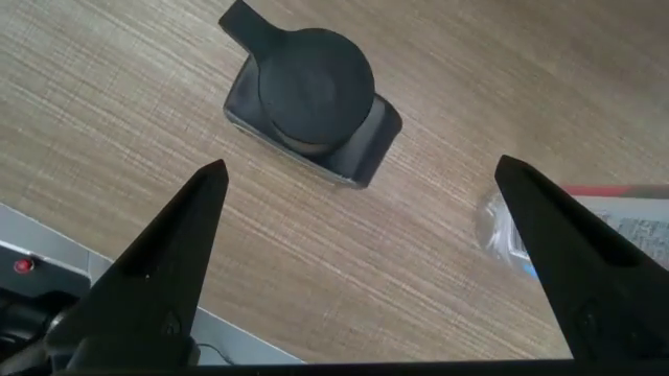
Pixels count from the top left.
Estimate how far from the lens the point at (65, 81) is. 21 centimeters
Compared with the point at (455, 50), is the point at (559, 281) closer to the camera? yes
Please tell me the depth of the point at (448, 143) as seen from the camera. 24 centimeters
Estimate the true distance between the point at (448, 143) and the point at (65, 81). 25 centimeters
